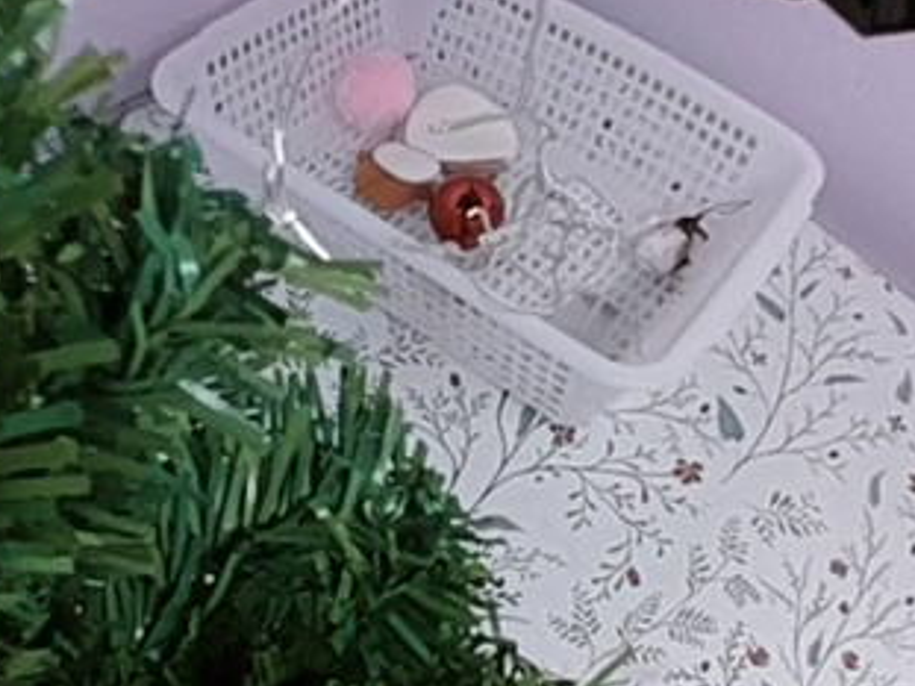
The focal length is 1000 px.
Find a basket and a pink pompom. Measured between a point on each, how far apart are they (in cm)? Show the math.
Basket: pixel (642, 131), depth ~ 65.0 cm
Pink pompom: pixel (375, 101), depth ~ 64.4 cm
Offset across the image ~ 18.1 cm
Depth offset = 65.0 - 64.4 = 0.6 cm
Straight-line distance = sqrt(offset across the image**2 + depth offset**2) = sqrt(18.1**2 + 0.6**2) = 18.1 cm
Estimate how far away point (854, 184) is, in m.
0.745
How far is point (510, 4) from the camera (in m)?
0.645
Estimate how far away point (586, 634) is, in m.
0.503
